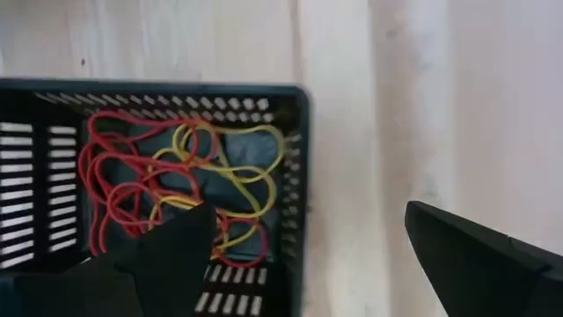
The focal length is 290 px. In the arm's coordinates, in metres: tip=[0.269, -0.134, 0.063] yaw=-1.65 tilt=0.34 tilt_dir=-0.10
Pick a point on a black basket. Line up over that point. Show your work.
Black basket: at (299, 176)
Going straight down, the gripper lands at: (304, 199)
Error right in the image ~ -0.002 m
Error up in the image ~ 0.012 m
Image right, in the arm's axes = (cos(yaw), sin(yaw)) = (cos(-1.65), sin(-1.65)) = (-0.079, -0.997)
Image up, in the arm's axes = (-sin(yaw), cos(yaw)) = (0.997, -0.079)
Move = error right * image right + error up * image up = -0.002 * (-0.079, -0.997) + 0.012 * (0.997, -0.079) = (0.012, 0.001) m
New position = tip + move = (0.269, -0.134) + (0.012, 0.001) = (0.281, -0.133) m
Length of the move = sqrt(0.012**2 + 0.001**2) = 0.012 m
Lined up already (within 0.02 m)? 0.012 < 0.02, so yes
